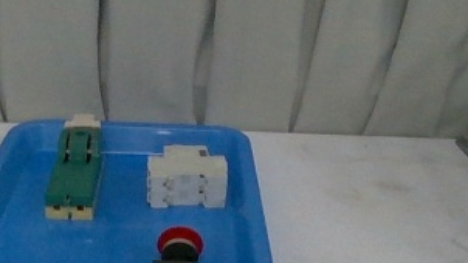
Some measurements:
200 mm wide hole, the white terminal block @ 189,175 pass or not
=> Yes
